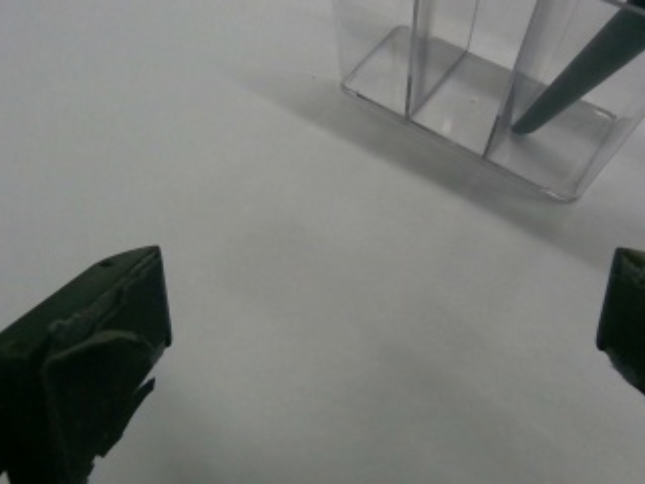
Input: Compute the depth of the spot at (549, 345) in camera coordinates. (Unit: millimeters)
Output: 160 mm
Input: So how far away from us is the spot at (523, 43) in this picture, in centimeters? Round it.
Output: 14 cm
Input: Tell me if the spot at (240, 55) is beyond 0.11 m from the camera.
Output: yes
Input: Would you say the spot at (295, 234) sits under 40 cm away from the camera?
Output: yes
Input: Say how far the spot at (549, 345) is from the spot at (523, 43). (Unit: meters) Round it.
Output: 0.11 m
